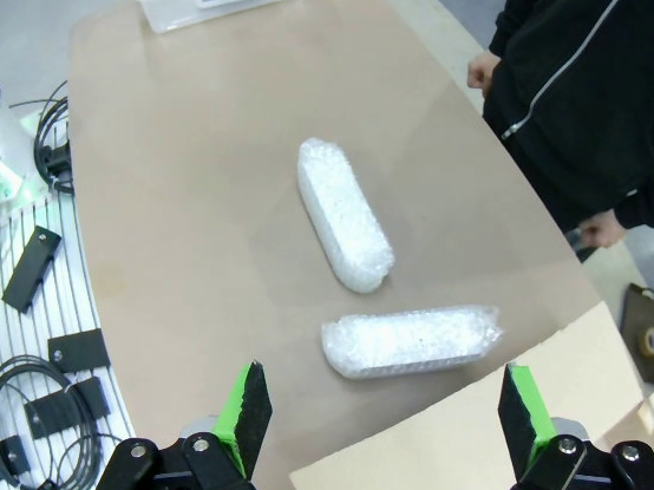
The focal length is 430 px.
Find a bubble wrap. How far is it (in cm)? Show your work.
Position in the image: (350, 232)
Edge pixels: (304, 142), (376, 287)
Apparent span = √((376 - 304)² + (287 - 142)²) = 162 px
Real span ≈ 18.0 cm
Distance from the camera = focal length · real span / apparent span = 430 · 18.0 / 162 = 47.8 cm
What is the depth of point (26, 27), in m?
1.775
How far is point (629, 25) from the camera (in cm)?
40.2
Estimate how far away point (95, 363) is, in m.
0.535
